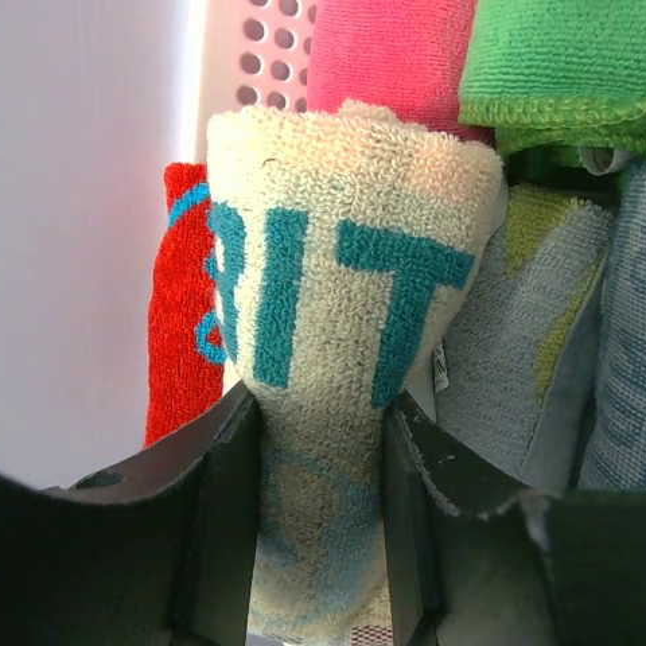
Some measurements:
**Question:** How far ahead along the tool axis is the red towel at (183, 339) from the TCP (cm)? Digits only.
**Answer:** 2.1

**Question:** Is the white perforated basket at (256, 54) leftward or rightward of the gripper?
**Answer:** left

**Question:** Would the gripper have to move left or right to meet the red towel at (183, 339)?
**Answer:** left

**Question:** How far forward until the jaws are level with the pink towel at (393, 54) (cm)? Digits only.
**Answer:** 8.3

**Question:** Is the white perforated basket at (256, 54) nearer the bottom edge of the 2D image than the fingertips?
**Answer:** no

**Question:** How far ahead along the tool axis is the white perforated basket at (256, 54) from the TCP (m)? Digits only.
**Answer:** 0.122

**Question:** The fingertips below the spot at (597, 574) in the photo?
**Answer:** no

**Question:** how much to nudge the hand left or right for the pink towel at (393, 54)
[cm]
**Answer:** 1.9 right

